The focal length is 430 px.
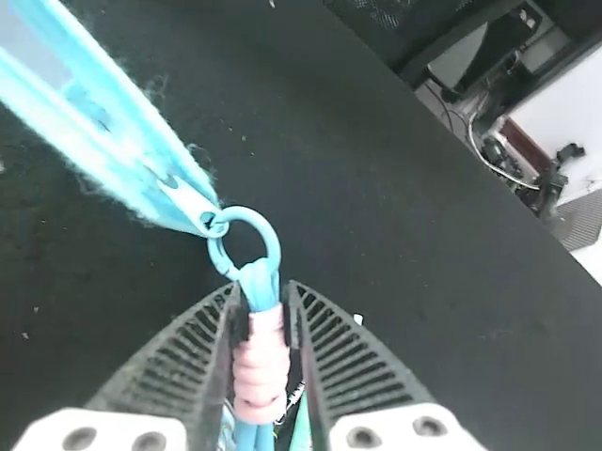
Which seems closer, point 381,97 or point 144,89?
point 144,89

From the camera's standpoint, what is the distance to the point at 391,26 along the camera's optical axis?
1.564ft

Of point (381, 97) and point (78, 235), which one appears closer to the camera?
point (78, 235)

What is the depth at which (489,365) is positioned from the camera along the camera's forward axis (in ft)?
1.182

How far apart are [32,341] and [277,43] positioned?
31.6 cm

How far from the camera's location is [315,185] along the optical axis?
0.362 metres

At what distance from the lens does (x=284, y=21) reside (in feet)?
1.373

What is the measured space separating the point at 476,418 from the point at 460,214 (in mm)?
178

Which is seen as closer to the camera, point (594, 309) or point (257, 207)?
point (257, 207)

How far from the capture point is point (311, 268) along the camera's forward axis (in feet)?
1.095

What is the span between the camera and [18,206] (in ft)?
0.886

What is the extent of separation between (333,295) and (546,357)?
213 millimetres

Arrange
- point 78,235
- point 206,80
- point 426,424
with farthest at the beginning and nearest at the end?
point 206,80 → point 78,235 → point 426,424

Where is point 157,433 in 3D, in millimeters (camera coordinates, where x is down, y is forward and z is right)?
(37, 74, -24)

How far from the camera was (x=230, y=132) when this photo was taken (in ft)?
1.149

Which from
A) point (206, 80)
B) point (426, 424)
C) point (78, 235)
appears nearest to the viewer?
point (426, 424)

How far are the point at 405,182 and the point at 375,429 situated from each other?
1.131 ft

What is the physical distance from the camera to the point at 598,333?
0.419m

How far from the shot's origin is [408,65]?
1.670 ft

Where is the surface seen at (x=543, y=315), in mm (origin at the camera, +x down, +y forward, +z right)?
(89, 401, 232)

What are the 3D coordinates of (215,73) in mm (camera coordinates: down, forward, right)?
(-126, 366, -68)

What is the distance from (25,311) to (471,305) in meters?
0.338

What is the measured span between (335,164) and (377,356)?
11.58 inches
